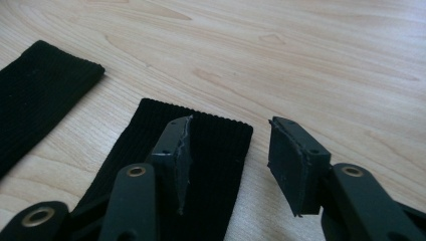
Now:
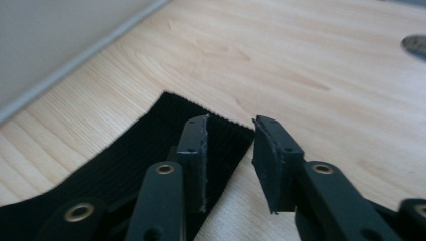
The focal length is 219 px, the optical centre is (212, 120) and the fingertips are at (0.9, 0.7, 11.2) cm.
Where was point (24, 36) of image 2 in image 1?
out of view
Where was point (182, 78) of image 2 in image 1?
[60, 23]
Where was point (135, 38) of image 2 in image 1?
out of view
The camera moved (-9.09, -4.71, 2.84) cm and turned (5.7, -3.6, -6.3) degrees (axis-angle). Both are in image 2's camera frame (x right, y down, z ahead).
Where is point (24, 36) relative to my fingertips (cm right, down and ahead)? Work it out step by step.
In image 1: out of view, so can't triangulate
Depth ~ 15.8 cm
Right of the camera = (x - centre x) * depth / focal length = (24 - 212) * 15.8 / 219 = -13.6 cm
Down from the camera = (y - centre y) * depth / focal length = (36 - 120) * 15.8 / 219 = -6.1 cm
From the fingertips = (right, down, depth) - fingertips = (-13.6, -6.1, 15.8) - (0.9, 0.7, 11.2) = (-14.5, -6.8, 4.6) cm
If I closed now, would that point be between the fingertips? no
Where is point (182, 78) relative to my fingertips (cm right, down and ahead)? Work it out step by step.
In image 1: (60, 23)
Lens distortion: small
With the camera's turn undone = (60, 23) rotated by (-5.7, 3.6, 6.3) degrees = (94, 37)
Parallax in x = 94 - 182 = -88 px
Pixels from centre = 94 - 212 = -118 px
Depth = (focal length * move right - pixels from centre * move ahead) / parallax = (219 * (-9.09) - (-118) * 2.84) / (-88) = (-1990.71 - (-335.12)) / (-88) = -1655.59 / (-88) = 18.8 cm
Right of the camera = (x - centre x) * depth / focal length = (182 - 212) * 18.8 / 219 = -2.6 cm
Down from the camera = (y - centre y) * depth / focal length = (78 - 120) * 18.8 / 219 = -3.6 cm
From the fingertips = (right, down, depth) - fingertips = (-2.6, -3.6, 18.8) - (0.9, 0.7, 11.2) = (-3.5, -4.3, 7.6) cm
If I closed now, would that point be between the fingertips? no
